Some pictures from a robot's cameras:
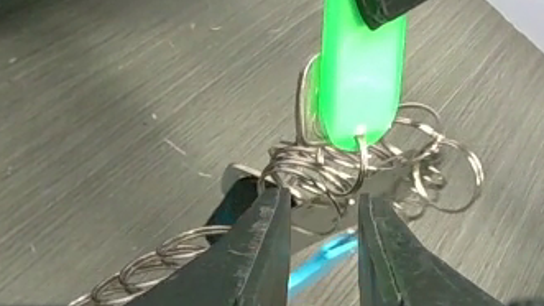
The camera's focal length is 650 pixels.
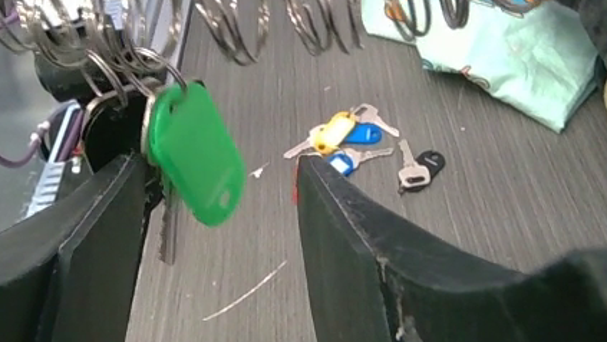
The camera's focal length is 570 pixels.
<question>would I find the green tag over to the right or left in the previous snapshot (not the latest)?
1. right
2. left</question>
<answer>1</answer>
